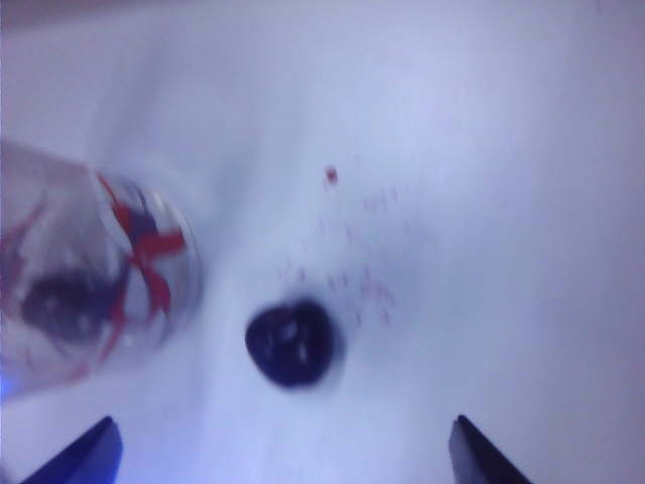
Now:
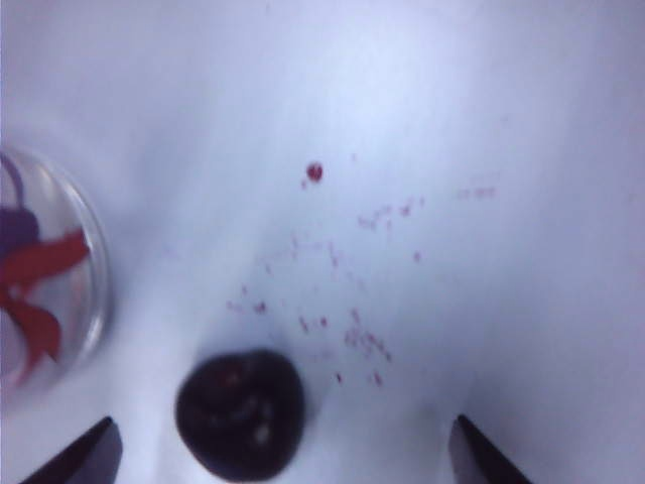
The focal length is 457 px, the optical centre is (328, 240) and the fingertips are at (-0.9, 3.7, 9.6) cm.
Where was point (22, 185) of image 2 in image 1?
[145, 201]
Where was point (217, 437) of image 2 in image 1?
[273, 351]
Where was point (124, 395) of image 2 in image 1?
[212, 343]
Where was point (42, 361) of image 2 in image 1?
[159, 313]
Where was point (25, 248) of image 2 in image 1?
[149, 236]
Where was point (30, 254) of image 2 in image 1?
[152, 240]
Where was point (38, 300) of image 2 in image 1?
[157, 270]
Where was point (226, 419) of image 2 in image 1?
[279, 340]
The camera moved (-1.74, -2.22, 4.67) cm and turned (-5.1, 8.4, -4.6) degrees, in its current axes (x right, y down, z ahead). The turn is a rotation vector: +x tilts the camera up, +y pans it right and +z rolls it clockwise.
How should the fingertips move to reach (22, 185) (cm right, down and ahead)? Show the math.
Same point in image 1: (145, 201)
Lens distortion: small
With the camera's turn undone = (145, 201) rotated by (5.1, -8.4, 4.6) degrees = (64, 136)
Disparity in y = 136 − 185 = -49 px
Pixels from centre = 136 − 240 = -104 px
Depth = (focal length × move down − pixels from centre × move ahead) ÷ disparity = (457 × (-2.22) − (-104) × 4.67) ÷ (-49) = (-1014.54 − (-485.68)) ÷ (-49) = -528.86 ÷ (-49) = 10.8 cm
Right of the camera = (x − centre x) × depth ÷ focal length = (22 − 328) × 10.8 ÷ 457 = -7.2 cm
Down from the camera = (y − centre y) × depth ÷ focal length = (185 − 240) × 10.8 ÷ 457 = -1.3 cm
From the fingertips = (right, down, depth) − fingertips = (-7.2, -1.3, 10.8) − (-0.9, 3.7, 9.6) = (-6.3, -5.0, 1.2) cm
Would closing now pinch that exact spot? no
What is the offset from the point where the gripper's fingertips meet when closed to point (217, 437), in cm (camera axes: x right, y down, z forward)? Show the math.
Same point in image 1: (273, 351)
Lens distortion: small
With the camera's turn undone = (273, 351) rotated by (5.1, -8.4, 4.6) degrees = (198, 304)
Disparity in y = 304 − 437 = -133 px
Pixels from centre = 304 − 240 = 64 px
Depth = (focal length × move down − pixels from centre × move ahead) ÷ disparity = (457 × (-2.22) − 64 × 4.67) ÷ (-133) = (-1014.54 − 298.88) ÷ (-133) = -1313.42 ÷ (-133) = 9.9 cm
Right of the camera = (x − centre x) × depth ÷ focal length = (217 − 328) × 9.9 ÷ 457 = -2.4 cm
Down from the camera = (y − centre y) × depth ÷ focal length = (437 − 240) × 9.9 ÷ 457 = 4.3 cm
From the fingertips = (right, down, depth) − fingertips = (-2.4, 4.3, 9.9) − (-0.9, 3.7, 9.6) = (-1.5, 0.6, 0.3) cm
Would closing now pinch that exact spot? yes
